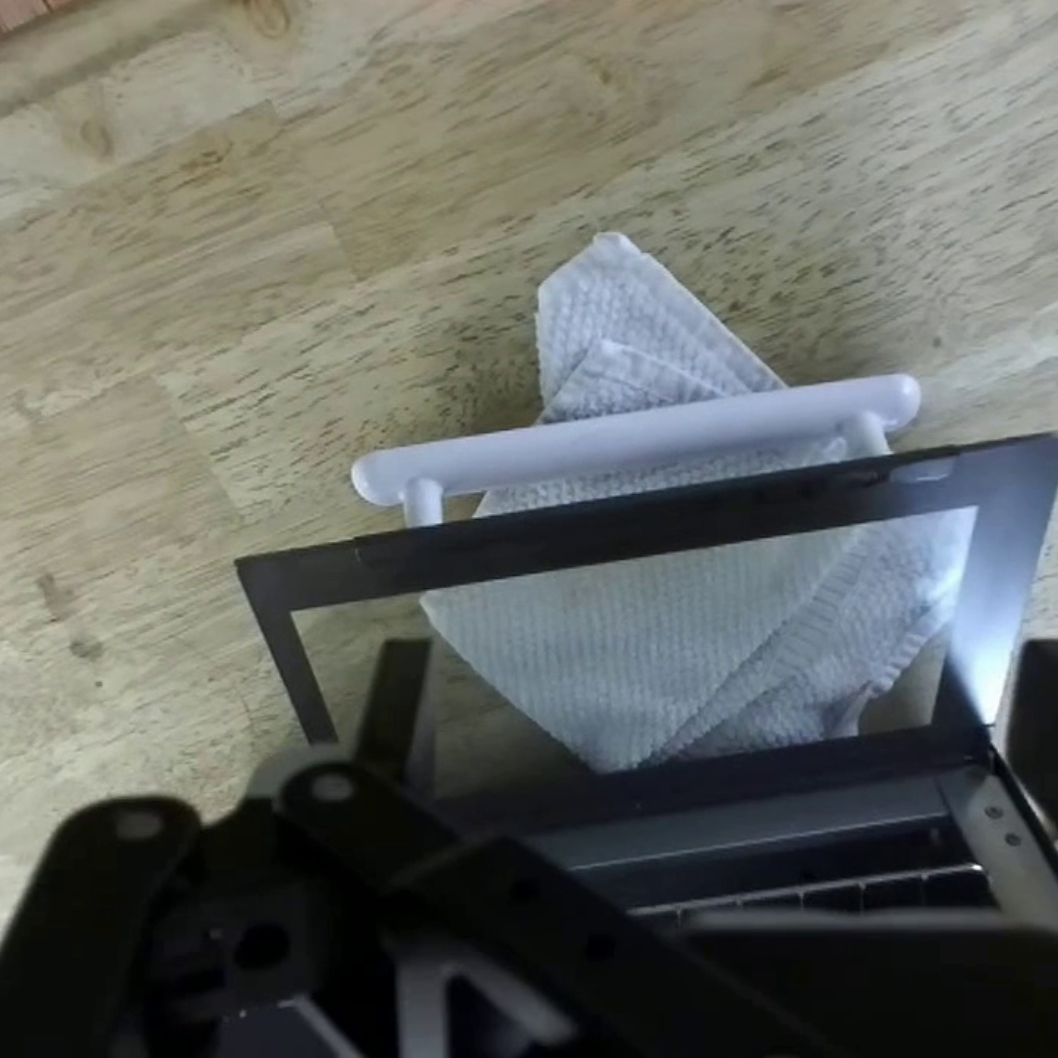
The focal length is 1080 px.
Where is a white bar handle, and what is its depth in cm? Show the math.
Pixel: (637, 443)
Endpoints: (360, 495), (918, 404)
Apparent span = √((918 - 360)² + (495 - 404)²) = 565 px
Physical span ≈ 19.7 cm
Depth = focal length · physical span / apparent span = 1080 · 19.7 / 565 = 37.7 cm
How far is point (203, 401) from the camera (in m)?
0.387
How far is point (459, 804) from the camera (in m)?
0.457
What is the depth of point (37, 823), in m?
0.485
